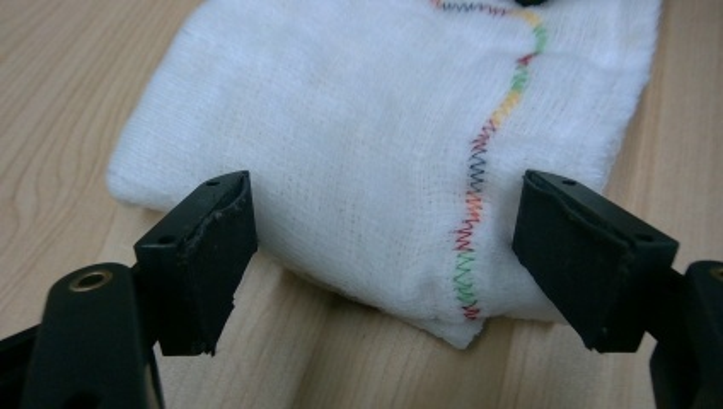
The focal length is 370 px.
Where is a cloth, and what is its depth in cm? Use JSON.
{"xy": [387, 106], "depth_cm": 10.0}
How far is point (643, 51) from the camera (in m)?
0.11
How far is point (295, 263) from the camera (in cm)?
10.3
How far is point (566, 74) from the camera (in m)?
0.10
